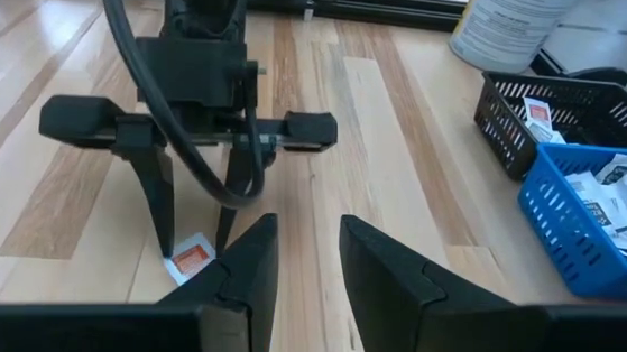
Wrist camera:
In the end effector's own frame, reaching the small blue plastic bin at (595, 269) takes a move of 19.9 cm to the right, 9.1 cm down and 10.2 cm forward.
